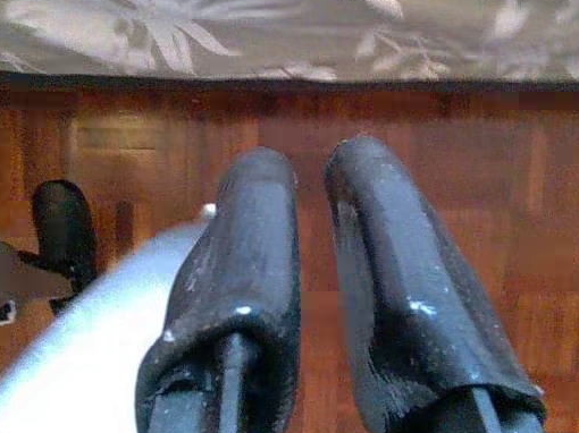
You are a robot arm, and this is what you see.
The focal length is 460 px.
Question: The spot at pixel (540, 311) and the bed skirt at (277, 15): which of them is farther from the lens?
Answer: the spot at pixel (540, 311)

Question: Is it the spot at pixel (154, 45) or the spot at pixel (183, 93) that's closer to the camera?
Answer: the spot at pixel (154, 45)

Question: Can you tell if the spot at pixel (523, 332) is more than 1000 mm away from the camera? Reply YES or NO.
Answer: NO

